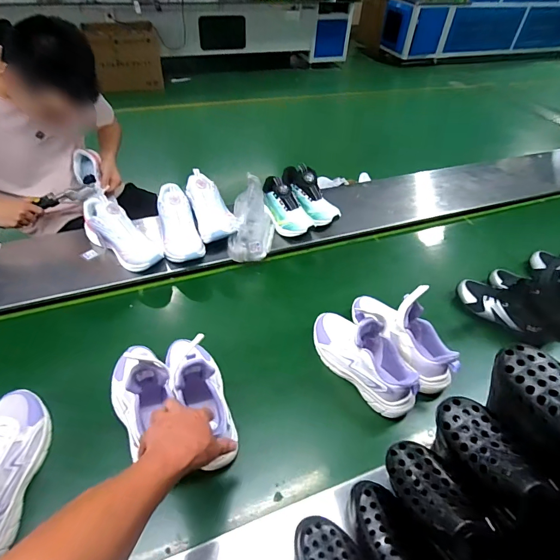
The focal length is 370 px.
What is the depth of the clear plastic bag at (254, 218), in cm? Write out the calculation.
Opposite edges: (255, 175), (241, 263)
True size parallel to the image plane ≈ 23.5 cm
Size in the image = sqrt((255 - 241)^2 + (263 - 175)^2) = 89 px
Depth = focal length * true size / size in the image = 370 * 23.5 / 89 = 97.7 cm
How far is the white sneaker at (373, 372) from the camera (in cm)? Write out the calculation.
Opposite edges: (319, 314), (415, 403)
True size parallel to the image plane ≈ 25.8 cm
Size in the image = sqrt((415 - 319)^2 + (403 - 314)^2) = 131 px
Depth = focal length * true size / size in the image = 370 * 25.8 / 131 = 72.9 cm
